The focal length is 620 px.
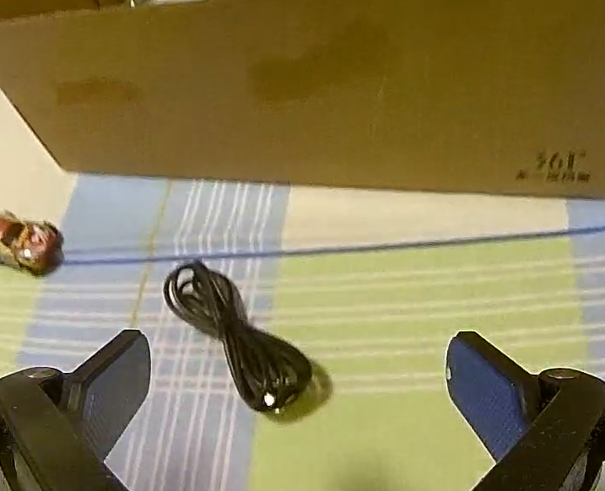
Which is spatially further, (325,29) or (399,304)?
(399,304)

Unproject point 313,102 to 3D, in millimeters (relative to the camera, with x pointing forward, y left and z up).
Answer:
(279, -5, 64)

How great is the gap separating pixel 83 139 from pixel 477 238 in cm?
22.8

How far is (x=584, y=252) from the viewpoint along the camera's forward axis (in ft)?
0.913

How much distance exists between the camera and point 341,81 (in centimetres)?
26.3

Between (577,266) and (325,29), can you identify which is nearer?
(325,29)

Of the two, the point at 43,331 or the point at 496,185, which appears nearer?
the point at 496,185

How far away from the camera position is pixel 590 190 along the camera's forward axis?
0.935 feet

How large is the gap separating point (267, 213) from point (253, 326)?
7.6 centimetres

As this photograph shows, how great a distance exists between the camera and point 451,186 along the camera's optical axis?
30.8 centimetres

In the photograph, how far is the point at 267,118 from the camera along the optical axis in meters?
0.297

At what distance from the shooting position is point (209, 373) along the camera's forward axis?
29.2 cm

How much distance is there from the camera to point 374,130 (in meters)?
0.287

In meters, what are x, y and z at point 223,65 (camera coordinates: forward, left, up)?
(0.271, 0.035, 0.080)

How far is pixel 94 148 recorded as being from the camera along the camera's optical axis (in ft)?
1.179

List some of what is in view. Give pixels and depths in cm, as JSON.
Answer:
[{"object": "box", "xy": [343, 106], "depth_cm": 27.7}]

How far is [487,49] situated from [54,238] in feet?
0.856

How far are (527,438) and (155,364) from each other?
0.814ft
